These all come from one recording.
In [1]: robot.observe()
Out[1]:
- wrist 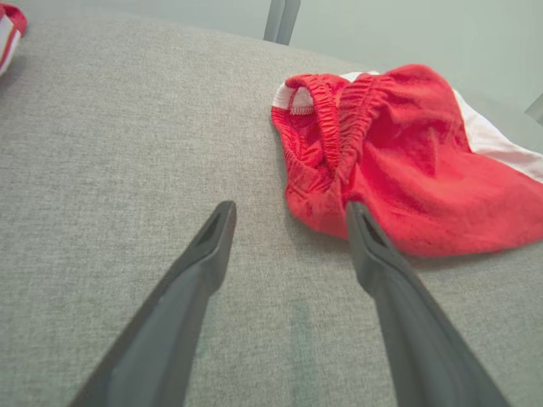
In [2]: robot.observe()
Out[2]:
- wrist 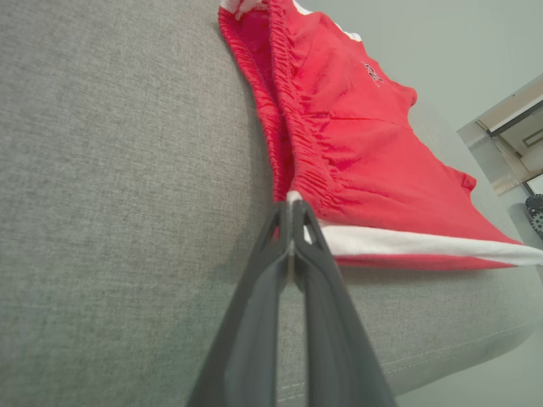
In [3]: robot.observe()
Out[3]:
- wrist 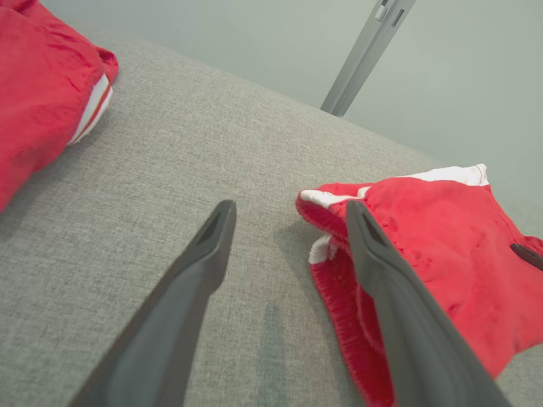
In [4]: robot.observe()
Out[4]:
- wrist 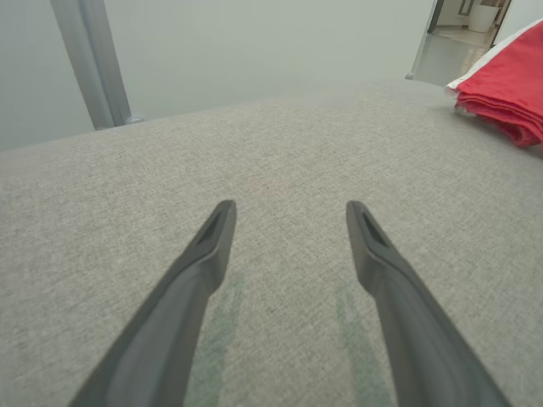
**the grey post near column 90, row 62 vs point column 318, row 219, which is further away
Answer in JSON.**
{"value": "grey post near column 90, row 62"}

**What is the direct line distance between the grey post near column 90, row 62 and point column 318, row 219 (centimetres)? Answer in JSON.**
{"value_cm": 50.9}

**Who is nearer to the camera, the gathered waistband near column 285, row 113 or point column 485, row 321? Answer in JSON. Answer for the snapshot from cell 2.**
{"value": "gathered waistband near column 285, row 113"}

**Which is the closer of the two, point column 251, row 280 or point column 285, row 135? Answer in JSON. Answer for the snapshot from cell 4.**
{"value": "point column 251, row 280"}

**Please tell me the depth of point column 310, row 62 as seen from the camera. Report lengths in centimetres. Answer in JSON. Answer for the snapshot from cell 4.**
{"value_cm": 71.3}

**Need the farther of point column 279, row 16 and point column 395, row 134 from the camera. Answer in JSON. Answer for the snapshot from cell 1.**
{"value": "point column 279, row 16"}

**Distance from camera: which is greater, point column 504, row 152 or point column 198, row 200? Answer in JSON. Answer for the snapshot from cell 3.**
{"value": "point column 504, row 152"}

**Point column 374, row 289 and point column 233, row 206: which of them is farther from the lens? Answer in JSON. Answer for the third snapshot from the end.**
{"value": "point column 374, row 289"}

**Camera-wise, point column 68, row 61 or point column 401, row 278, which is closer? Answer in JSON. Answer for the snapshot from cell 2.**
{"value": "point column 68, row 61"}

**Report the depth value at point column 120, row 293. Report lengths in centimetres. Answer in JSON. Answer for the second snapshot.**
{"value_cm": 10.7}

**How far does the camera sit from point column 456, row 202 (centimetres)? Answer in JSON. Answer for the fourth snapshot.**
{"value_cm": 18.2}

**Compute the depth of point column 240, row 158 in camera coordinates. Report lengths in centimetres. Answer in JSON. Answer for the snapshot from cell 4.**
{"value_cm": 20.7}

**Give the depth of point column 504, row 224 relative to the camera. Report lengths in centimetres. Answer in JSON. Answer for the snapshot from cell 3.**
{"value_cm": 29.4}

